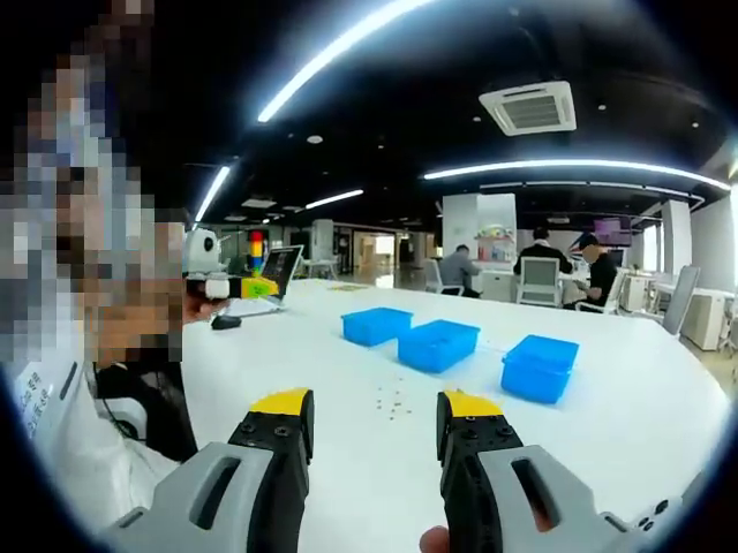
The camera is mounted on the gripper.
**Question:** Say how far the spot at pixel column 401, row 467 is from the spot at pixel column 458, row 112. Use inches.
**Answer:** 115.4 inches.

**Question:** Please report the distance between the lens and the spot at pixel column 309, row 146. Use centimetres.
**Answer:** 317.3 centimetres.

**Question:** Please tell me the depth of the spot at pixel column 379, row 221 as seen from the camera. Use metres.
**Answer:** 4.856 metres.

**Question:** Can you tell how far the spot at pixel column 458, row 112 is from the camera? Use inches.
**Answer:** 83.2 inches.

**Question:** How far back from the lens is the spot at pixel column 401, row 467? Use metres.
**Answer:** 0.206 metres.

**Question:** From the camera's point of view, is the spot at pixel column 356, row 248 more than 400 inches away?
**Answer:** No.

